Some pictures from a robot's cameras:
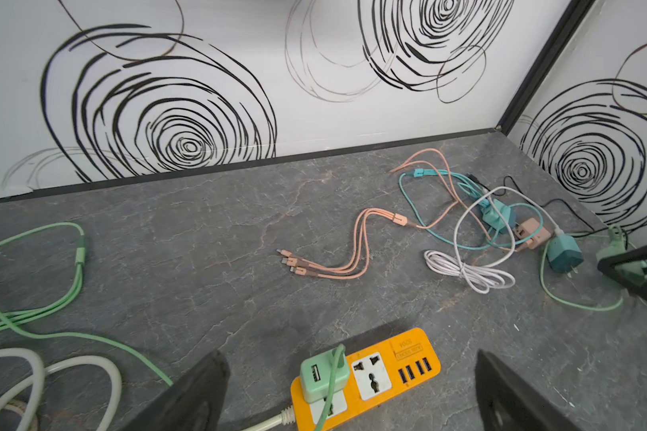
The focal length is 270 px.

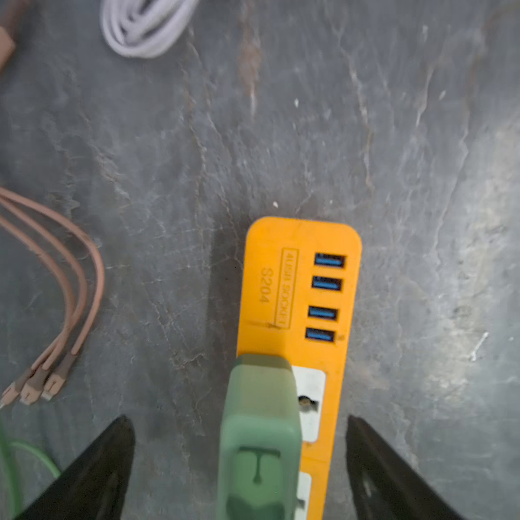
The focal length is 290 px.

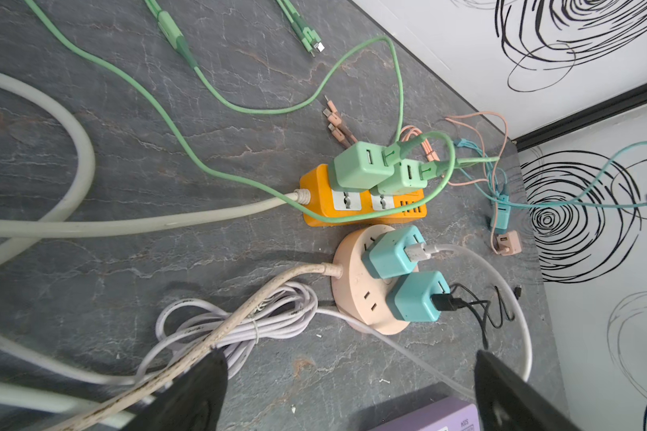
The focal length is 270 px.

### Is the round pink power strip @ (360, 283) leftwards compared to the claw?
no

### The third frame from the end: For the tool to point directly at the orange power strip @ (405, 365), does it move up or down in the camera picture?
down

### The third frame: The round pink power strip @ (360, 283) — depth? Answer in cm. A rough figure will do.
24

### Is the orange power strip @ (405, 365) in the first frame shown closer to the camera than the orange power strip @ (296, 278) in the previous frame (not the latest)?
no

